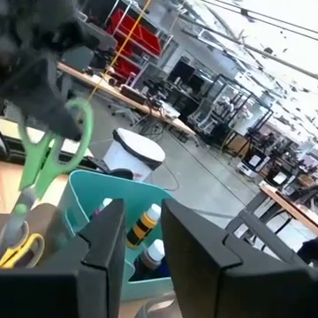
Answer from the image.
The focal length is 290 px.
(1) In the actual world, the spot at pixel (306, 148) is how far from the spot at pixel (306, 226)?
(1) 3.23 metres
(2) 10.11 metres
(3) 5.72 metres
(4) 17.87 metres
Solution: 1
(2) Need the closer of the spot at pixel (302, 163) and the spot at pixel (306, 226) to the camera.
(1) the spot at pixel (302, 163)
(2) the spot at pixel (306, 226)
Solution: 2
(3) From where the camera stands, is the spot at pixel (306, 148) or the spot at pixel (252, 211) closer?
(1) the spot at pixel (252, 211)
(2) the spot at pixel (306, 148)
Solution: 1
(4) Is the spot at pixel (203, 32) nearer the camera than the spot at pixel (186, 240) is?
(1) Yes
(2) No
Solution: 2
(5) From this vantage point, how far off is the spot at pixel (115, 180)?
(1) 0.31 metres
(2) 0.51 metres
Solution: 2
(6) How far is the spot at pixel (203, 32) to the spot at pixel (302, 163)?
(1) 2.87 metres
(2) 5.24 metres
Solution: 1
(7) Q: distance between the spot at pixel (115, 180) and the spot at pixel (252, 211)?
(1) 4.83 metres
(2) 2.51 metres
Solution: 2
